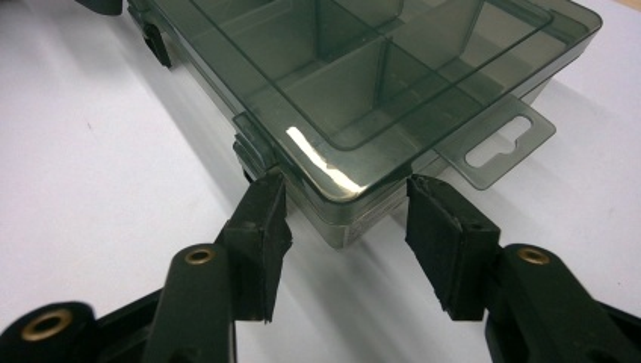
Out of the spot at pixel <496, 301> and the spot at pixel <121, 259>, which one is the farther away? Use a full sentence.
Comparing the spot at pixel <121, 259> and the spot at pixel <496, 301>, the more distant object is the spot at pixel <121, 259>.
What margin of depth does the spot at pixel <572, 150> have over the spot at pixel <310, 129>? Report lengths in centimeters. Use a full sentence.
The distance from the camera to the spot at pixel <572, 150> minus the distance to the spot at pixel <310, 129> comes out to 4.7 cm.
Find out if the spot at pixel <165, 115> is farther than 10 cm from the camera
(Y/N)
Y.
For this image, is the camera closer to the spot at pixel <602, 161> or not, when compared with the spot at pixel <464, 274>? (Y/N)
N.
